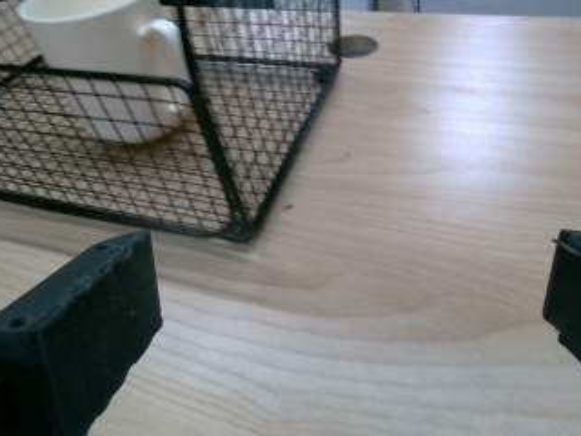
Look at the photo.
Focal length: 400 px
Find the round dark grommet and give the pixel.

<356, 46>

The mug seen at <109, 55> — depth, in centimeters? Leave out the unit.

24.5

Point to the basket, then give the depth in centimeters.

<233, 182>, 19.1 cm

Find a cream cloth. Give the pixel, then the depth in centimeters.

not in the image

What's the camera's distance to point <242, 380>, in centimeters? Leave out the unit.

17.9

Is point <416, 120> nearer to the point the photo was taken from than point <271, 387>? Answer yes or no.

no

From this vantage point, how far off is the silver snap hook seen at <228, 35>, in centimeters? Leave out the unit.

not found

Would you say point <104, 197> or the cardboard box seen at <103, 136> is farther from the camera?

not in frame

